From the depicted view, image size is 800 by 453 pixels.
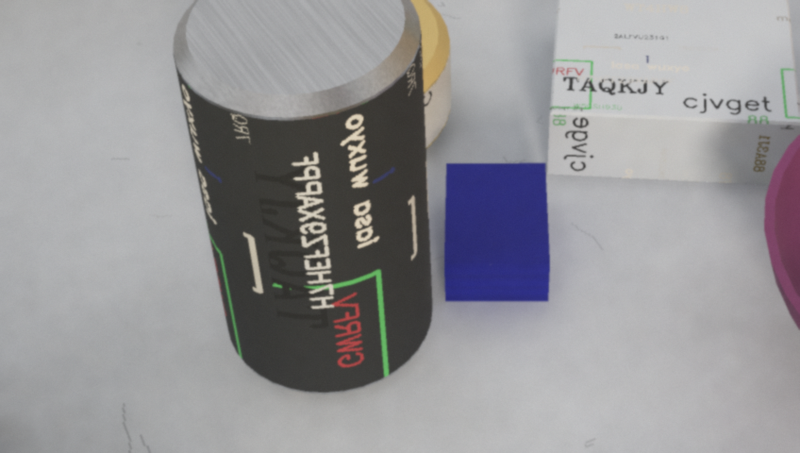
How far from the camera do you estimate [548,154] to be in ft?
1.674

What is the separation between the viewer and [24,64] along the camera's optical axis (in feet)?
1.879

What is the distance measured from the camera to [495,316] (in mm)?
474

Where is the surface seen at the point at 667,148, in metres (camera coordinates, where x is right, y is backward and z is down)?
(0.091, -0.502, -0.027)

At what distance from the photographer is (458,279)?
1.547ft

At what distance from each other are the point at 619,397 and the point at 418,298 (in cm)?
6.9

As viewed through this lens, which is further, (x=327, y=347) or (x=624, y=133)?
(x=624, y=133)

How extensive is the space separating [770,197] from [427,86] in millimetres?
128

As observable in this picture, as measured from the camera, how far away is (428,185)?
517 mm

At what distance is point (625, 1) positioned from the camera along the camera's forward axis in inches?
21.11

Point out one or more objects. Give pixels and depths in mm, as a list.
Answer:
- block (496, 233): 474 mm

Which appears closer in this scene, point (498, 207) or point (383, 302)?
point (383, 302)

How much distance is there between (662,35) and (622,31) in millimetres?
14

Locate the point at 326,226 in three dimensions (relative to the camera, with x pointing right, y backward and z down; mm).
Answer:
(-20, -397, 0)

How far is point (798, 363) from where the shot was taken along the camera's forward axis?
1.495 ft

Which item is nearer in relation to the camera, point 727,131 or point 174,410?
point 174,410

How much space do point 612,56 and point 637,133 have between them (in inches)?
1.31

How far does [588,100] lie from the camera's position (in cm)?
50.0
